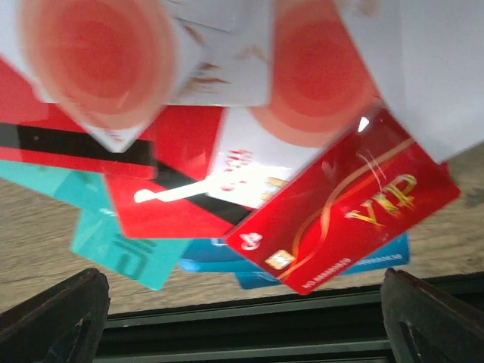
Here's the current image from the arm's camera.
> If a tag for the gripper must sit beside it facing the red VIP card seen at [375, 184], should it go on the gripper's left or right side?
Right
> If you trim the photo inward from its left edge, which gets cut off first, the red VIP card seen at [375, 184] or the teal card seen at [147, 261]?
The teal card
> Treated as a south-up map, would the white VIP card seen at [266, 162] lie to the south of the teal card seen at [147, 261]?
Yes
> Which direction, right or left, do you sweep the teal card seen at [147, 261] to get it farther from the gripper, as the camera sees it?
Left
